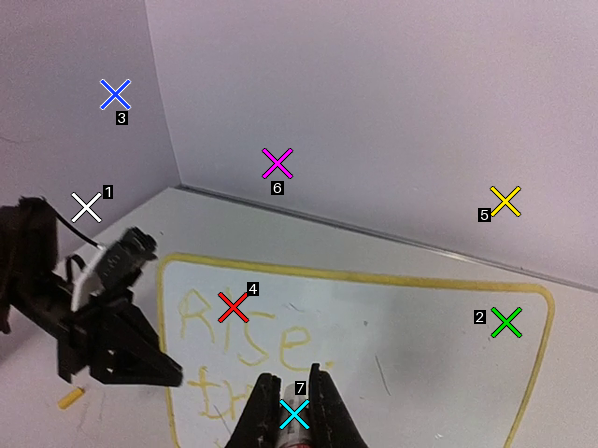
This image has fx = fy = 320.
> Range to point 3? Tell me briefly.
Roughly 24.4 in from the viewpoint.
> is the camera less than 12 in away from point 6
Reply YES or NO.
NO
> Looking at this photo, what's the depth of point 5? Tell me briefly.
Estimated at 17.6 in.
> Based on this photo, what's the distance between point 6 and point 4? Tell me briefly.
Roughly 18.5 in in a straight line.
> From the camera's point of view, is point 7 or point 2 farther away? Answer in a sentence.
Point 2 sits farther back.
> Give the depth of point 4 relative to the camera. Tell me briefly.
About 9.0 in.
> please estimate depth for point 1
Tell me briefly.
Around 24.6 in.
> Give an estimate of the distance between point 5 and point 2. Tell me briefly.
About 13.8 in apart.
